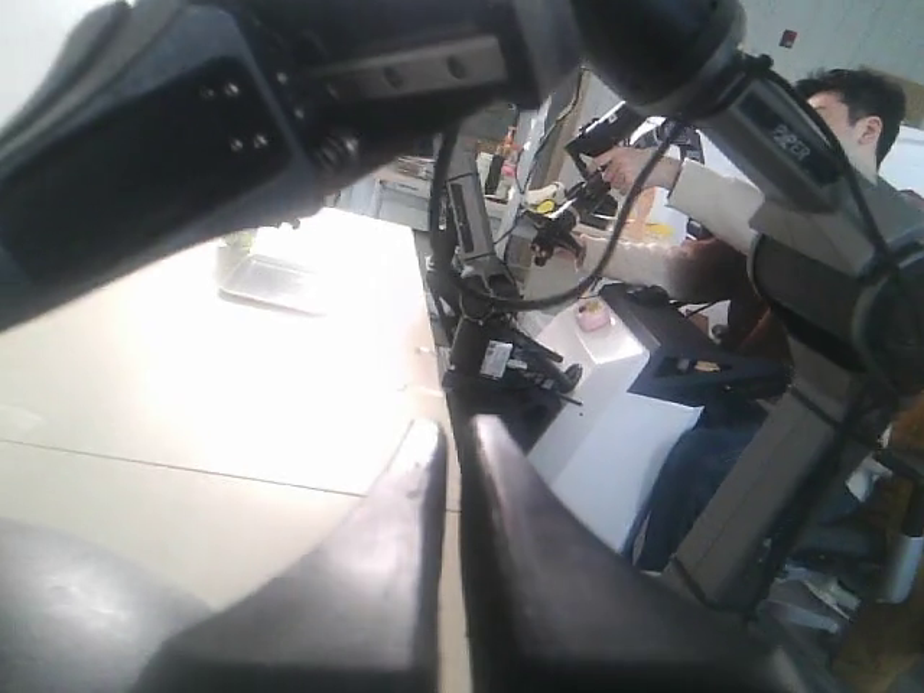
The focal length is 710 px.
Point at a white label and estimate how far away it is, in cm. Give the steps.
Location: (498, 352)
Edge pixels: (490, 378), (502, 342)
Size in pixels = √((502 − 490)² + (378 − 342)²) = 38 px
Real size ≈ 5.3 cm
Distance = focal length × real size / size in pixels = 710 × 5.3 / 38 = 99.0 cm
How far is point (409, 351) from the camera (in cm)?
99.1
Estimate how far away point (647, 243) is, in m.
1.082
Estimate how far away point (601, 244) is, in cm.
109.6
